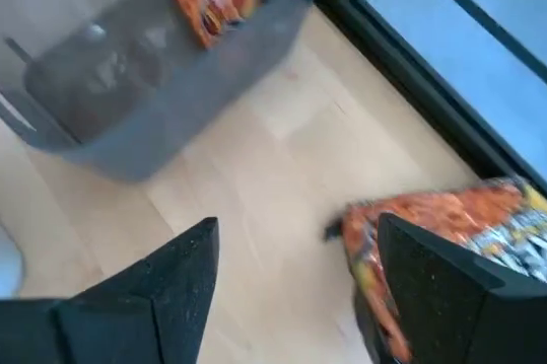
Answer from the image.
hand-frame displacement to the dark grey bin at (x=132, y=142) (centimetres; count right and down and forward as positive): (-7.1, -1.8, 5.4)
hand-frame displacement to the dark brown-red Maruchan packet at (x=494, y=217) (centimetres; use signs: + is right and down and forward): (11.3, 2.4, 6.0)
